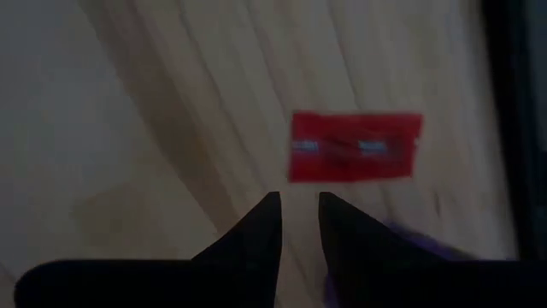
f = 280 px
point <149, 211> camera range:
19 cm
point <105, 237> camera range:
18 cm
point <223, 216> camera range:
20 cm
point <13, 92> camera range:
15 cm
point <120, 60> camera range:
16 cm
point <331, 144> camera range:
21 cm
